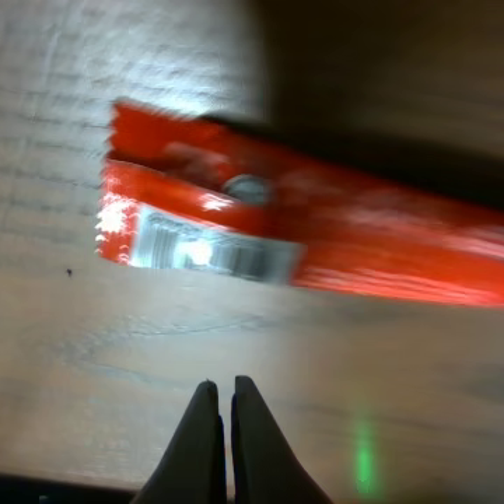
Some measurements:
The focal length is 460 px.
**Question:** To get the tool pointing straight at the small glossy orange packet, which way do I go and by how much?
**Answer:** Right by 0.2 cm, up by 4.4 cm

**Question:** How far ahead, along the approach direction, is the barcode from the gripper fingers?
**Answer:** Approx. 1.1 cm

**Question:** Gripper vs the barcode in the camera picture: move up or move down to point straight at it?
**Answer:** Up

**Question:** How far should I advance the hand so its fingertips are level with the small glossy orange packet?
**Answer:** Approx. 0.9 cm

